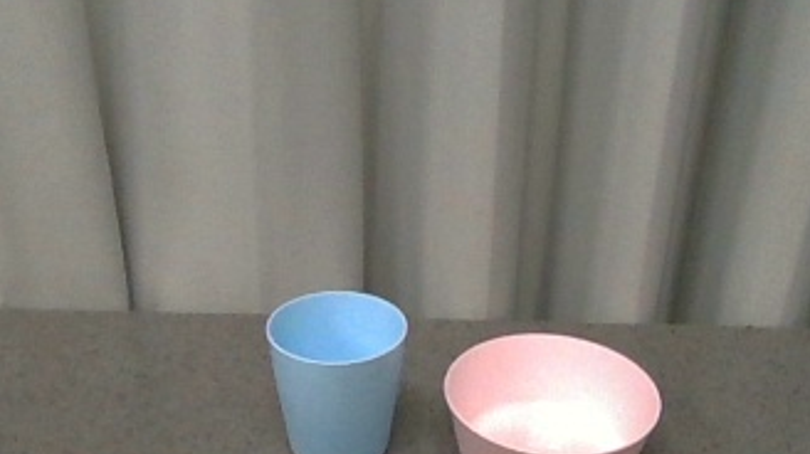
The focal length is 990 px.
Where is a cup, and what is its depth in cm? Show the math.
Position in the image: (337, 341)
Edges: (277, 382), (398, 382)
Size in pixels = 398 − 277 = 121 px
Actual size ≈ 6.5 cm
Depth = focal length × actual size / size in pixels = 990 × 6.5 / 121 = 53.2 cm
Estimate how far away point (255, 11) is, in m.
0.605
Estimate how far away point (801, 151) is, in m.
0.649
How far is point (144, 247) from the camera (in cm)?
71.6
